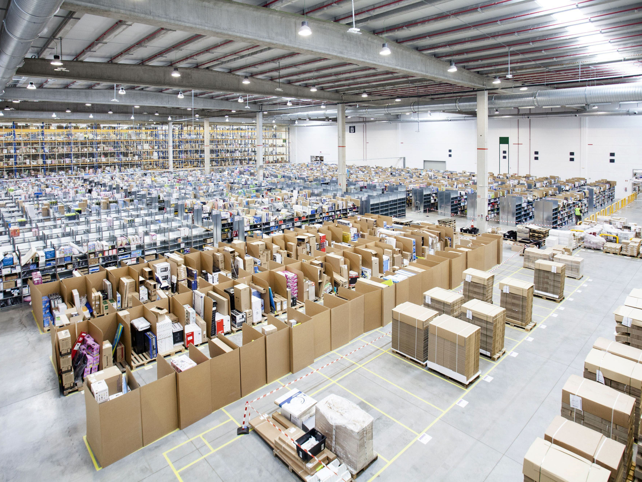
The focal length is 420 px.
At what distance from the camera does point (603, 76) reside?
17746 mm

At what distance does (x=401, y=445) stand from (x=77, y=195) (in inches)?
852

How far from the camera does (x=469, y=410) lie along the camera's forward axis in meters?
6.48

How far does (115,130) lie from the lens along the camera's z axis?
39.9 metres

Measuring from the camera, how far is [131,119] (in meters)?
33.3

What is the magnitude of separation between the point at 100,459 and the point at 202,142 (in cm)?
4331

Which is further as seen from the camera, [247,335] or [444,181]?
[444,181]

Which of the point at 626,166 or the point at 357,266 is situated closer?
the point at 357,266

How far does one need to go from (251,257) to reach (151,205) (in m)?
12.2

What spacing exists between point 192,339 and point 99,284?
330 centimetres

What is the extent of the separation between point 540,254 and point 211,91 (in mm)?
13741

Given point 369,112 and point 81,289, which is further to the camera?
point 369,112

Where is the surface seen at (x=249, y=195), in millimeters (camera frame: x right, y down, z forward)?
(-3988, -2494, 22898)

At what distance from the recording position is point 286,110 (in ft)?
111

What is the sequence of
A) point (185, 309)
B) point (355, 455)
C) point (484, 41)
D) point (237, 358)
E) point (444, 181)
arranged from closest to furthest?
point (355, 455) < point (237, 358) < point (185, 309) < point (484, 41) < point (444, 181)

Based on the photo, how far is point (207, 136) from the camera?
34296 mm

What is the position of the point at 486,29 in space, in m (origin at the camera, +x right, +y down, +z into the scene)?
(3.99, -5.11, 10.25)

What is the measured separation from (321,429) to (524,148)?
34670 mm

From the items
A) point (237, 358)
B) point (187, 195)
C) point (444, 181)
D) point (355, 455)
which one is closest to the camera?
point (355, 455)

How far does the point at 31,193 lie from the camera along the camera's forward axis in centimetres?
2108

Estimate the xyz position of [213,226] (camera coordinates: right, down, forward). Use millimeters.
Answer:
(-3869, -517, 14897)

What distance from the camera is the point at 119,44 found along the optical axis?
36.7 ft

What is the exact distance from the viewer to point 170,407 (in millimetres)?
5815
